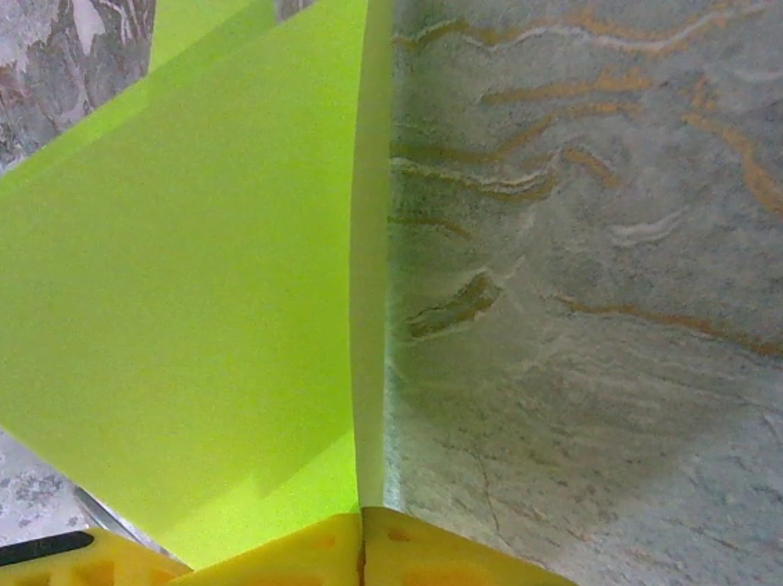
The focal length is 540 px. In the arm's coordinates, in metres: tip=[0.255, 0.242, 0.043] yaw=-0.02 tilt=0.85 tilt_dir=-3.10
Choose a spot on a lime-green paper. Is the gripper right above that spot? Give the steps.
Lime-green paper: at (136, 300)
Where the gripper would land: (467, 459)
Offset right in the image ≈ -0.046 m
Offset up in the image ≈ 0.035 m
Image right, in the arm's axes = (cos(yaw), sin(yaw)) = (cos(-0.02), sin(-0.02)) = (1.000, -0.020)
Image up, in the arm's axes = (-sin(yaw), cos(yaw)) = (0.020, 1.000)
Move = offset right × image right + offset up × image up = -0.046 × (1.000, -0.020) + 0.035 × (0.020, 1.000) = (-0.045, 0.036) m
Goal = tip + move = (0.255, 0.242) + (-0.045, 0.036) = (0.210, 0.278) m
Distance to move = √((-0.045)² + 0.036²) = 0.058 m
Lined up (within 0.02 m)? 0.058 ≥ 0.02, so no
